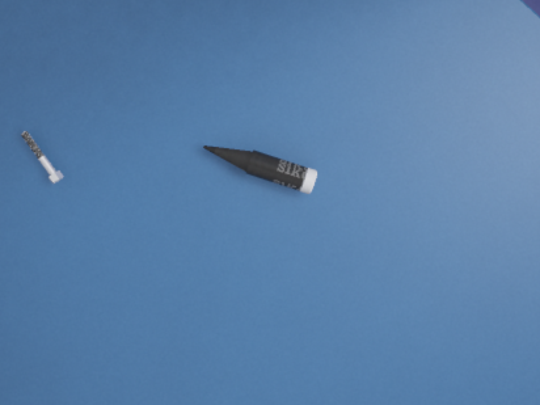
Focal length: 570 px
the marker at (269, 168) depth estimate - 425 mm
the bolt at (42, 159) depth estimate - 432 mm
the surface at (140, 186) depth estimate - 443 mm
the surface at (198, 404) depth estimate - 464 mm
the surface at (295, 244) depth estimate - 451 mm
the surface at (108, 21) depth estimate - 429 mm
